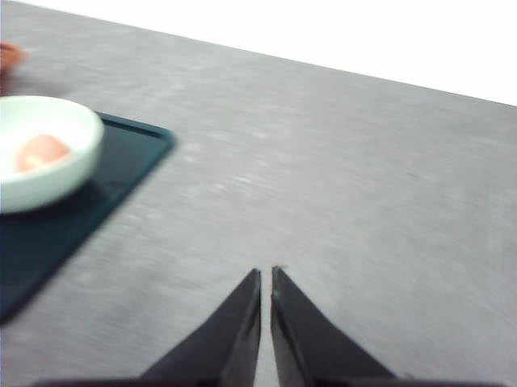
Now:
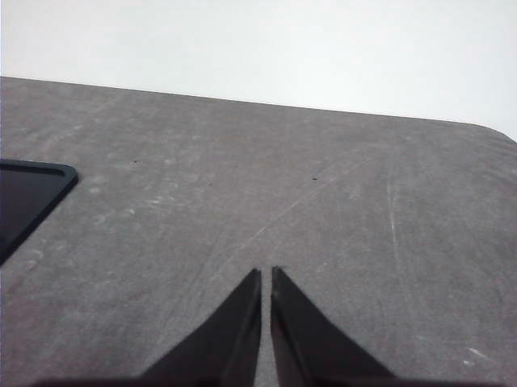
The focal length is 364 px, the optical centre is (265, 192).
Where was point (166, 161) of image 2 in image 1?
[258, 135]
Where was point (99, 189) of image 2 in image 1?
[193, 158]
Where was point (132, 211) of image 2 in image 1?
[222, 187]
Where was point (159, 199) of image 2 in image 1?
[248, 177]
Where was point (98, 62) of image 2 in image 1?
[202, 16]
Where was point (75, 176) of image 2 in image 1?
[171, 141]
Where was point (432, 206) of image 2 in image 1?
out of view
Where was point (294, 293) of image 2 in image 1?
on the gripper
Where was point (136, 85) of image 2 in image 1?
[236, 43]
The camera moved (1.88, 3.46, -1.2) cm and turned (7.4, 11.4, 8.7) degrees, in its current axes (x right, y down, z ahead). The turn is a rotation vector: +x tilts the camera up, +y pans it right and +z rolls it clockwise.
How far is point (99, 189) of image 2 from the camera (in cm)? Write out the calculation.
Same point in image 1: (193, 158)
Lens distortion: small
With the camera's turn undone = (193, 158) rotated by (-7.4, -11.4, -8.7) degrees = (113, 222)
Disparity in y = 222 - 189 = 33 px
Pixels from centre = 222 - 192 = 30 px
Depth = (focal length · move down - pixels from centre · move ahead) / disparity = (364 · 3.46 - 30 · (-1.2)) / 33 = (1259.44 - (-36)) / 33 = 1295.44 / 33 = 39.3 cm
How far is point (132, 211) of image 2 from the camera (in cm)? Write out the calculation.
Same point in image 1: (222, 187)
Lens distortion: small
With the camera's turn undone = (222, 187) rotated by (-7.4, -11.4, -8.7) degrees = (149, 248)
Disparity in y = 248 - 211 = 37 px
Pixels from centre = 248 - 192 = 56 px
Depth = (focal length · move down - pixels from centre · move ahead) / disparity = (364 · 3.46 - 56 · (-1.2)) / 37 = (1259.44 - (-67.2)) / 37 = 1326.64 / 37 = 35.9 cm
